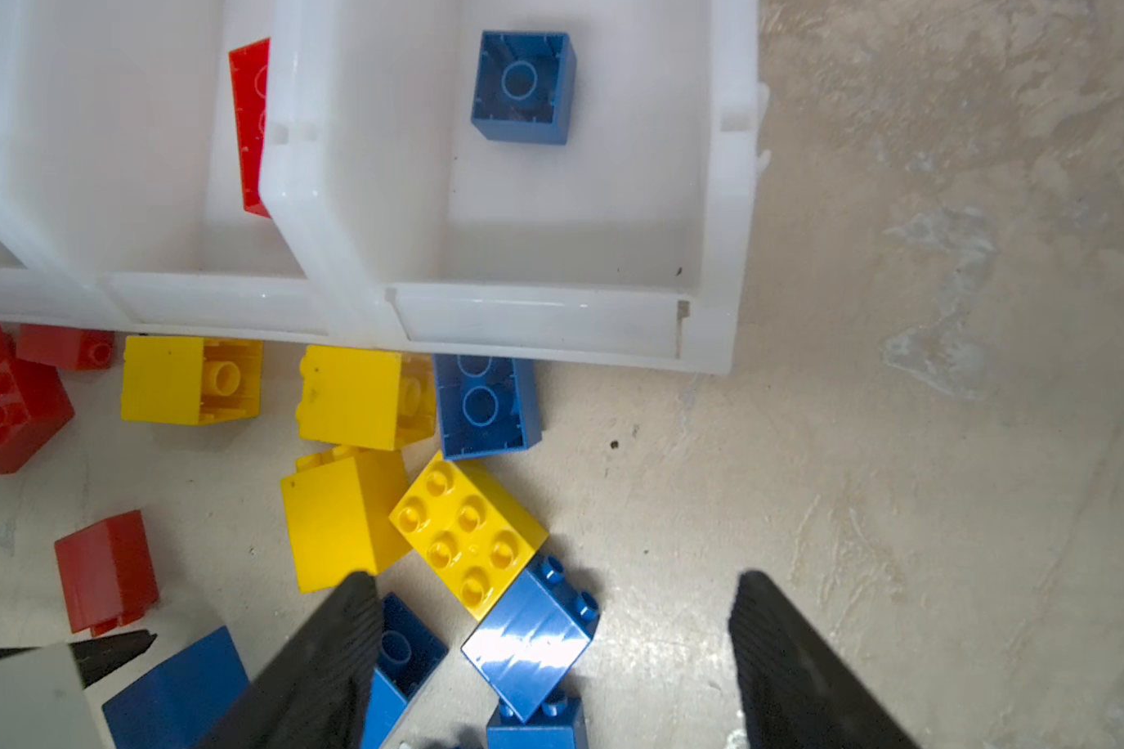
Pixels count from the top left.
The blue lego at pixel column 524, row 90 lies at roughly 0.201m from the camera.
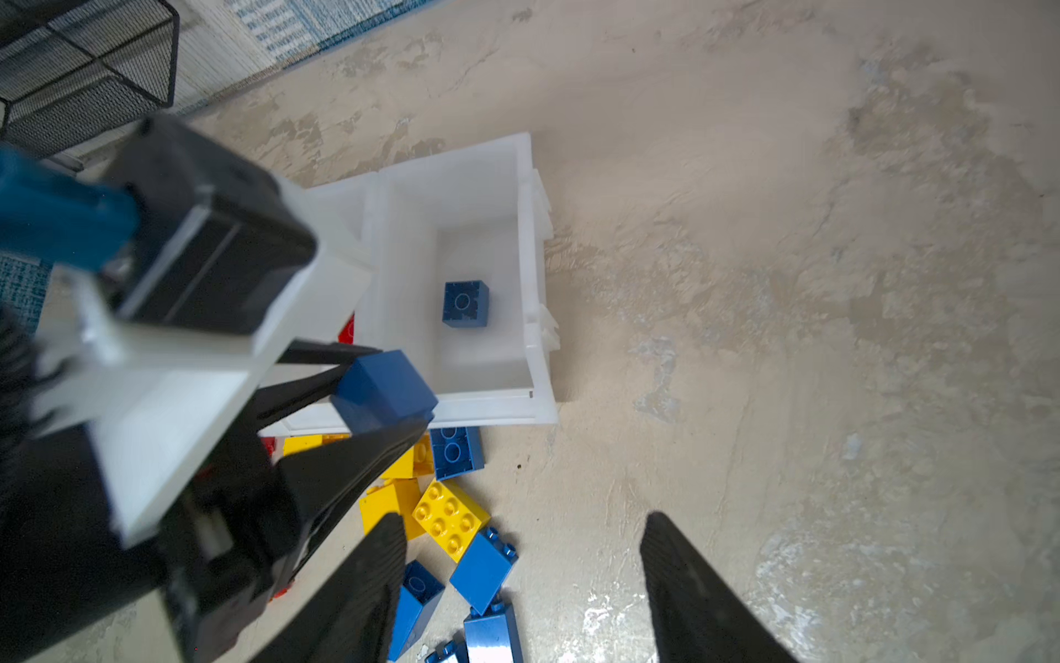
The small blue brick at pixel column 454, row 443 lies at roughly 0.282m from the camera.
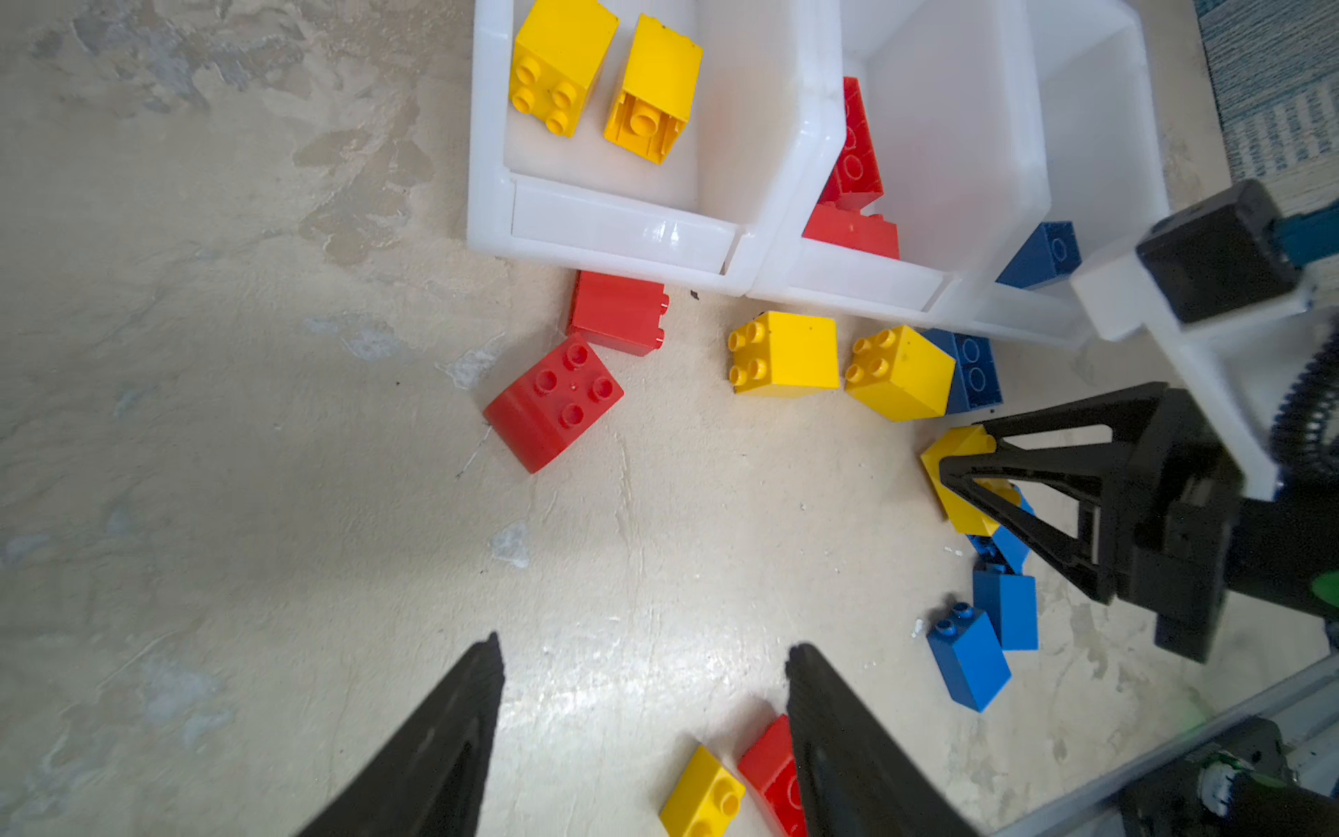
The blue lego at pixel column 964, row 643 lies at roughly 0.246m from the camera.
